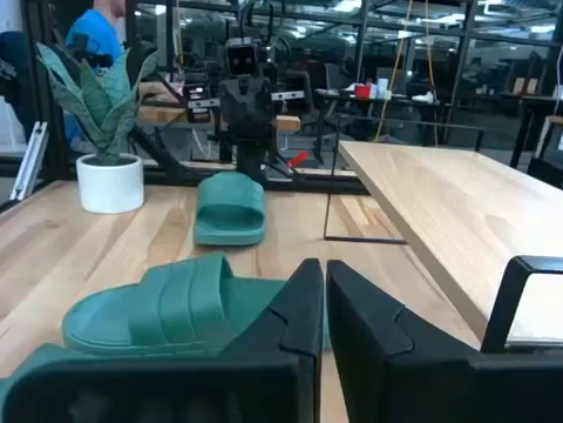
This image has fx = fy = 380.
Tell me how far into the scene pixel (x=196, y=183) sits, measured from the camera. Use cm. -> 76.4
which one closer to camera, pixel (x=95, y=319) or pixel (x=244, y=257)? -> pixel (x=95, y=319)
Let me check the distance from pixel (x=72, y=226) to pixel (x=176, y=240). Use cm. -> 15.6
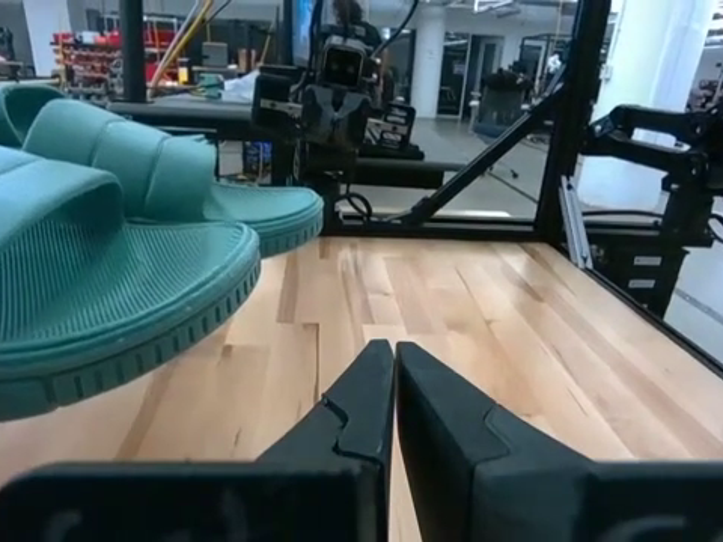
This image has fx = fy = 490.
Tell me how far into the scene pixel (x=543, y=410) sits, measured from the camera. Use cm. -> 44.6
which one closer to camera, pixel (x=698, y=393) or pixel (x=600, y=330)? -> pixel (x=698, y=393)
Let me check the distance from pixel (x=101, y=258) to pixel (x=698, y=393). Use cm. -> 54.1
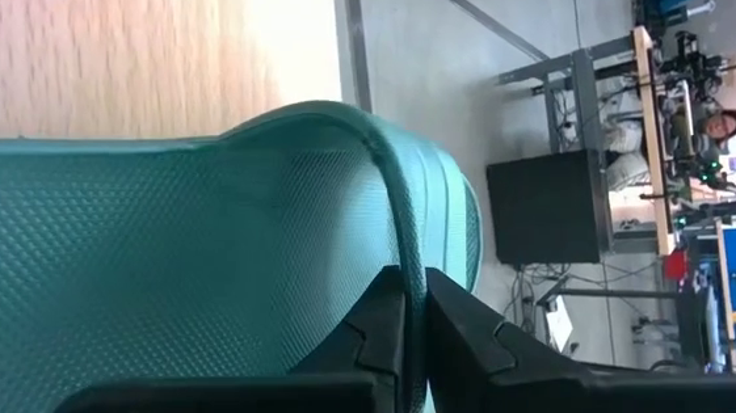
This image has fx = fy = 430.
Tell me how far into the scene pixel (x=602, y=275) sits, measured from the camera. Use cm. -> 305.8
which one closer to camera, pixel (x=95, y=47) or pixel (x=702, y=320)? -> pixel (x=95, y=47)
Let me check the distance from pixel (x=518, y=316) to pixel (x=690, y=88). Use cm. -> 170.1
